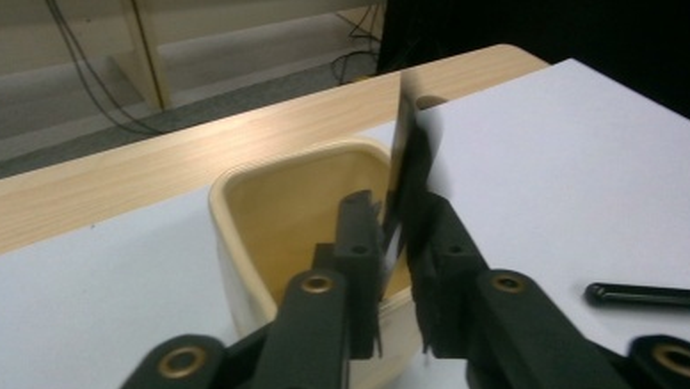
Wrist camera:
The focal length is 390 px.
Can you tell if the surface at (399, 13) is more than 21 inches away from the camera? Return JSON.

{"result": true}

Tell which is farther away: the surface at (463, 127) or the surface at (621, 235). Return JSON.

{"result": "surface at (463, 127)"}

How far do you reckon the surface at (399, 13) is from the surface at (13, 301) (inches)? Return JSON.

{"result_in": 52.2}

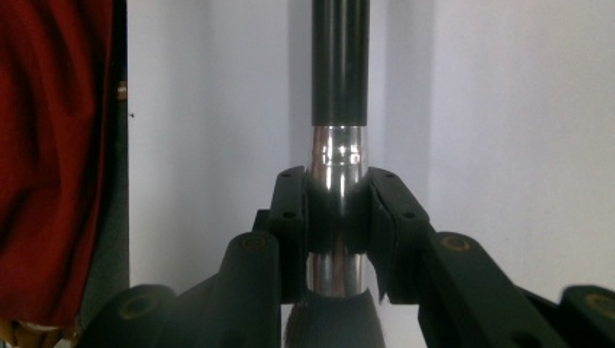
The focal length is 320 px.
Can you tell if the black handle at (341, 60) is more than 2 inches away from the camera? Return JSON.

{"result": true}

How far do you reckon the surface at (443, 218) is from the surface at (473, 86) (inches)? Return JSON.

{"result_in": 2.4}

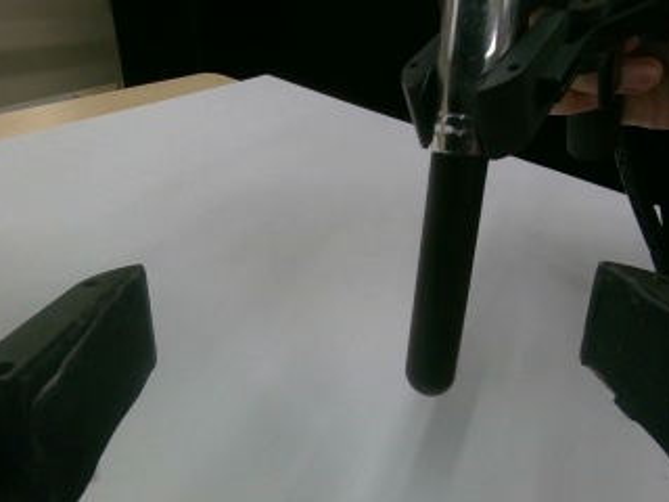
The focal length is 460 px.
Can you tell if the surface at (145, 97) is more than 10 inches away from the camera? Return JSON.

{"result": true}

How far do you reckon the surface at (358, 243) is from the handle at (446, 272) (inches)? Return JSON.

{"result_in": 7.6}

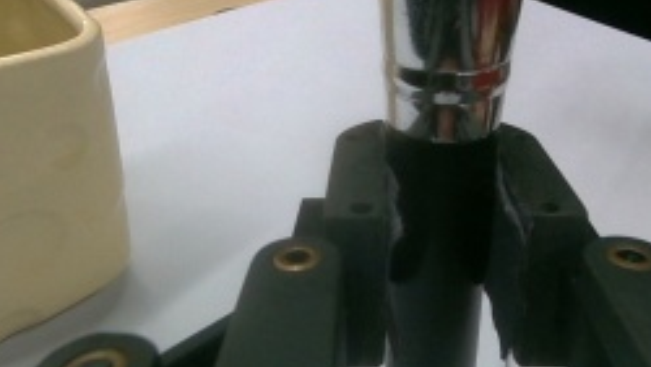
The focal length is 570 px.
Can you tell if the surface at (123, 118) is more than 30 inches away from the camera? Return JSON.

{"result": false}

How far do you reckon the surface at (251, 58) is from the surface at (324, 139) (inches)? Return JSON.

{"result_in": 4.1}

